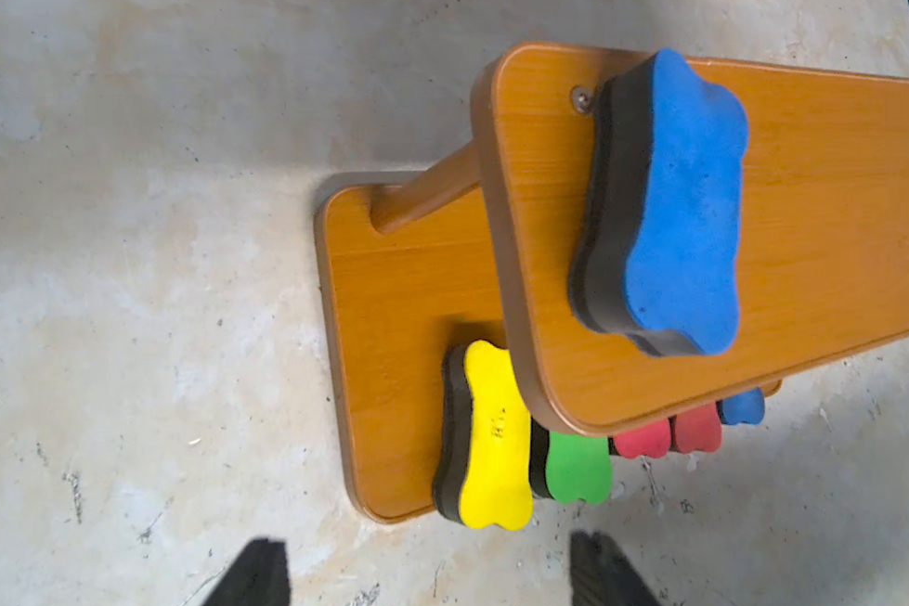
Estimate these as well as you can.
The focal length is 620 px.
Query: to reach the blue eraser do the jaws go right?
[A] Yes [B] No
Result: A
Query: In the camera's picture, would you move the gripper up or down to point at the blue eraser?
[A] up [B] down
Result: A
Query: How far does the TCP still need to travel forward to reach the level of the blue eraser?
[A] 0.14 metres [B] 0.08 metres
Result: B
